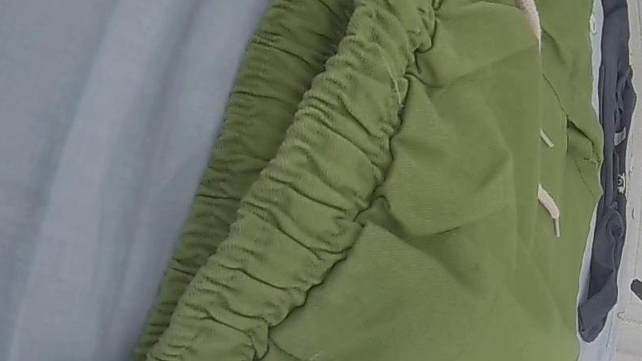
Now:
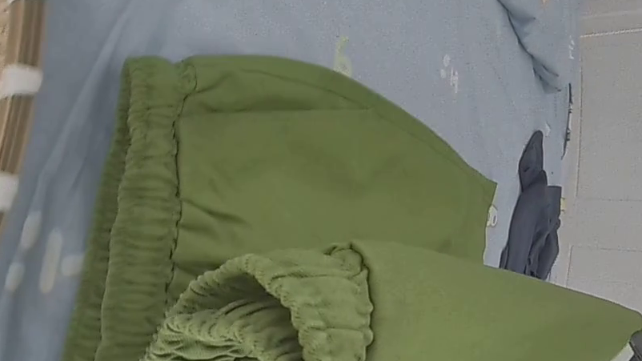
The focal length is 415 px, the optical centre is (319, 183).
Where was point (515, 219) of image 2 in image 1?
[604, 44]
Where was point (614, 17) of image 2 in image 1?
out of view
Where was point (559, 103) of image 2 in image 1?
out of view
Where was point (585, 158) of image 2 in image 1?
out of view
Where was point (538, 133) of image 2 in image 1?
out of view
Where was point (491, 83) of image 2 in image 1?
out of view
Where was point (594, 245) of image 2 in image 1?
out of view
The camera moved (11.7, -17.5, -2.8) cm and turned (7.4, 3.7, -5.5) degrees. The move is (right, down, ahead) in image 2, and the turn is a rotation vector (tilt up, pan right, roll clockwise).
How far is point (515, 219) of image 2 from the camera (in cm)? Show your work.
Match in image 1: (604, 44)
Lens distortion: too large to triangulate
Estimated depth: about 66.3 cm
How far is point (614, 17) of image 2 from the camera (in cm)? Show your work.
Match in image 1: out of view, so can't triangulate
Estimated depth: about 108.8 cm
